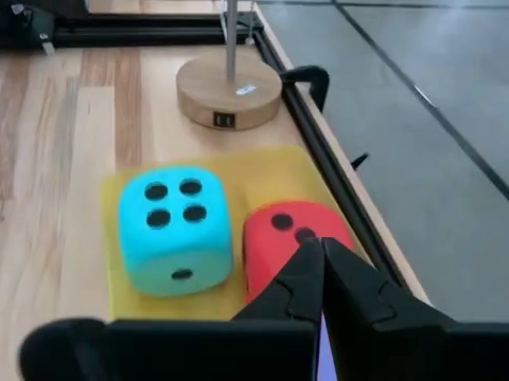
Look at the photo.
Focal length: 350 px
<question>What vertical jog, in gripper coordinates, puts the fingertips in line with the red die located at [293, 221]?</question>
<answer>down: 5.8 cm</answer>
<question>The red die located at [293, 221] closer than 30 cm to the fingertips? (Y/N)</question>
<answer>Y</answer>
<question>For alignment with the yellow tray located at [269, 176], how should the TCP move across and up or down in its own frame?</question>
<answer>left: 3.4 cm, down: 6.9 cm</answer>
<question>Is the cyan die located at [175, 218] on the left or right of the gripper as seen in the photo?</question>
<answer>left</answer>
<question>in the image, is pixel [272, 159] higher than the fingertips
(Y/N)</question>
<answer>Y</answer>
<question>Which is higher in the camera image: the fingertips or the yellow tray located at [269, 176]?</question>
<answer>the yellow tray located at [269, 176]</answer>
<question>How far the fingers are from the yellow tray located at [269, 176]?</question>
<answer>29.5 cm</answer>
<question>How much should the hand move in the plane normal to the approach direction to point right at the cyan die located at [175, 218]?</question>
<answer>left: 9.3 cm, down: 5.0 cm</answer>
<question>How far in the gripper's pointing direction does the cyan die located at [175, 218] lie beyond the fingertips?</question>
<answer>13.0 cm</answer>
